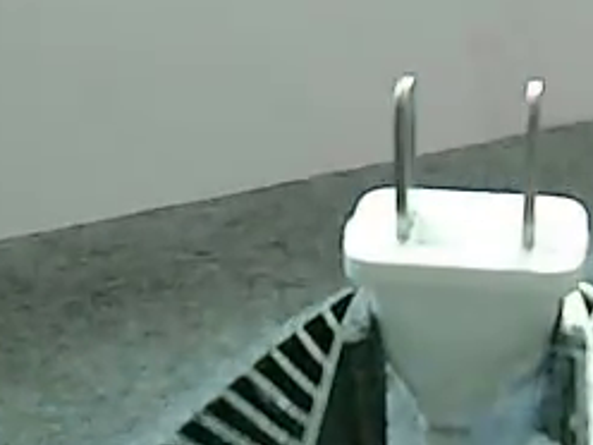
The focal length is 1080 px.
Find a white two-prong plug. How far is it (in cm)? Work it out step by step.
Position in the image: (465, 273)
Edge pixels: (346, 258), (556, 322)
Span in the image = √((556 − 346)² + (322 − 258)²) = 220 px
True span ≈ 2.5 cm
Depth = focal length × true span ÷ span in the image = 1080 × 2.5 ÷ 220 = 12.3 cm
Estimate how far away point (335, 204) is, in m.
0.52
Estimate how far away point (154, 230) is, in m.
0.48
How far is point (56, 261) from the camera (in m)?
0.45
